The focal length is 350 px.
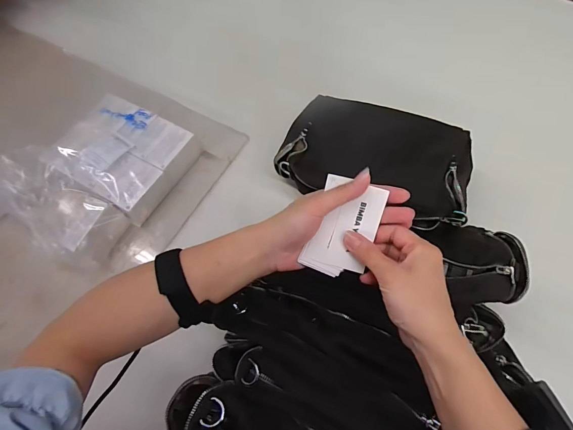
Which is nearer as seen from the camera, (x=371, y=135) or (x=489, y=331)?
(x=489, y=331)

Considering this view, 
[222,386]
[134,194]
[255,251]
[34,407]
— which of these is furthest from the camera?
[134,194]

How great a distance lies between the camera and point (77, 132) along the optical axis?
0.593 meters

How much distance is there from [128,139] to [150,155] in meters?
0.048

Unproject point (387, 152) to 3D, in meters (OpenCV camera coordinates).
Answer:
(0.167, -0.104, 0.578)

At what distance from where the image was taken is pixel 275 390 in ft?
1.249

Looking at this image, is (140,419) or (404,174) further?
(404,174)

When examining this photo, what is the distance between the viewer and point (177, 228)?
602mm

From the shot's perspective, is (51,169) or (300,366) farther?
(51,169)

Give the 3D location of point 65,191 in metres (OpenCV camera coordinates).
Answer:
(-0.344, -0.037, 0.546)

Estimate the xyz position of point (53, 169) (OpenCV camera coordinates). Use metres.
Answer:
(-0.373, -0.074, 0.563)

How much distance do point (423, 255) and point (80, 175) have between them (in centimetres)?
53.9

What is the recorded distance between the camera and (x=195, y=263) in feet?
1.078

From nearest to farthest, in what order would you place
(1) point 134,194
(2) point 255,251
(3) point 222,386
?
(2) point 255,251, (3) point 222,386, (1) point 134,194

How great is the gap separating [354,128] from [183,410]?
45.8 cm

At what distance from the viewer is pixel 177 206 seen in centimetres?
61.8

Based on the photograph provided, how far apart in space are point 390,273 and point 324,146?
0.312 m

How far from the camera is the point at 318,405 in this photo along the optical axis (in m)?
0.378

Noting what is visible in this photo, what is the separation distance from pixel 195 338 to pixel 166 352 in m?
0.037

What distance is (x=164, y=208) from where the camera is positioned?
2.011 ft

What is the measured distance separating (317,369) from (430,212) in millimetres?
323

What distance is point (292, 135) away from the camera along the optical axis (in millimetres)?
568

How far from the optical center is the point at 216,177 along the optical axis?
64.5cm
